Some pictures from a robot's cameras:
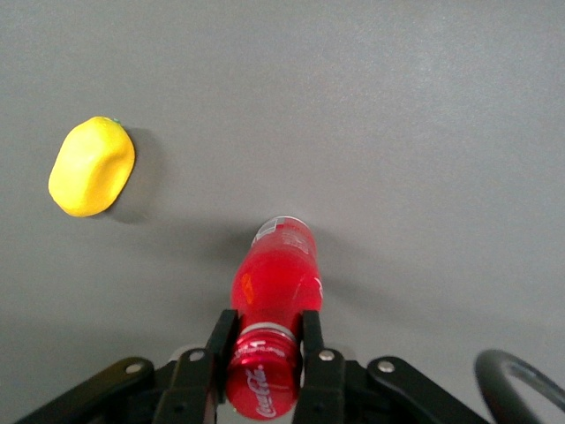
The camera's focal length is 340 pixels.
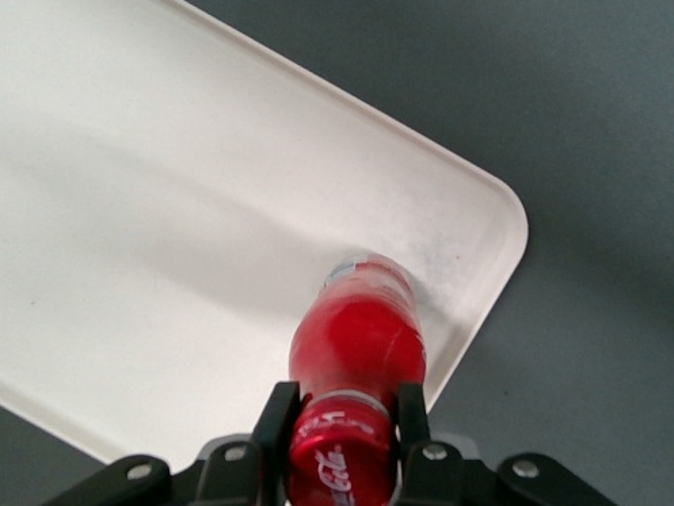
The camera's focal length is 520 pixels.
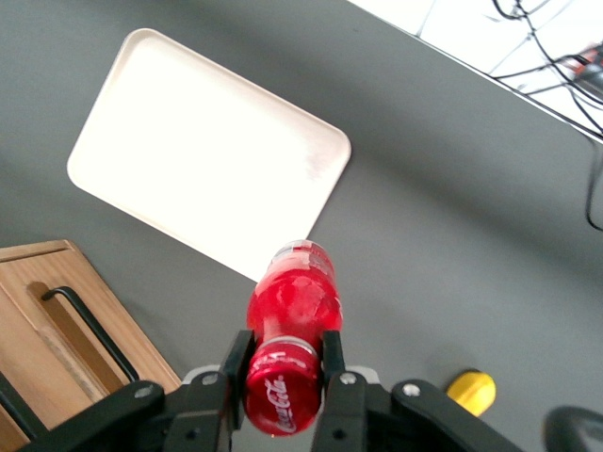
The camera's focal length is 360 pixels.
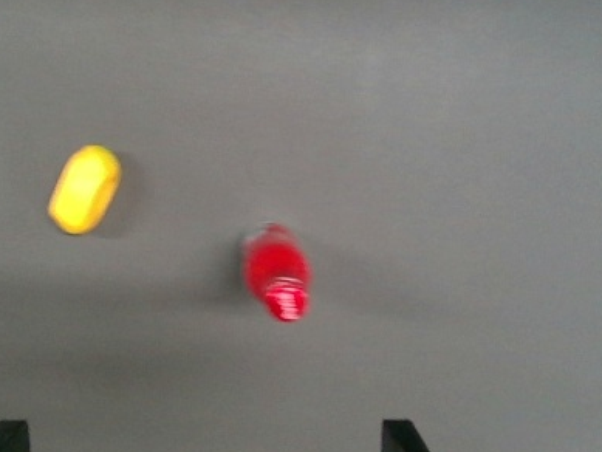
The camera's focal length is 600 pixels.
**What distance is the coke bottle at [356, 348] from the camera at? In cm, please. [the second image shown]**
approx. 15.5 cm

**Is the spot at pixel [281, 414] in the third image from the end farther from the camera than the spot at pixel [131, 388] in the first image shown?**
yes

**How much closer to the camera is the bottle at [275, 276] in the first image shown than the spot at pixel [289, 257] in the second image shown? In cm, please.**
16.0 cm

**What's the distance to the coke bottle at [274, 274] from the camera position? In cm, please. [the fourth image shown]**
approx. 43.3 cm

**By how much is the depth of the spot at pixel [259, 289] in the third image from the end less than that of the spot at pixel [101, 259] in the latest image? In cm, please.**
24.5 cm

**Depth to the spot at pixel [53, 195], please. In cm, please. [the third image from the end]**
approx. 32.4 cm

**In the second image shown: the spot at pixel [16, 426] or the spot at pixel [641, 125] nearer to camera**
the spot at pixel [641, 125]

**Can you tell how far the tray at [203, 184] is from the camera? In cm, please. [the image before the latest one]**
approx. 56.4 cm

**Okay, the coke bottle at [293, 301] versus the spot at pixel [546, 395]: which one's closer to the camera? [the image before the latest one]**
the coke bottle at [293, 301]

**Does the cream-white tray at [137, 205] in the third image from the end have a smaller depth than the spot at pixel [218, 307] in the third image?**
yes

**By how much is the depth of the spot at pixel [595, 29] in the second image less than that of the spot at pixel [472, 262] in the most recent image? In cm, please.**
33.6 cm

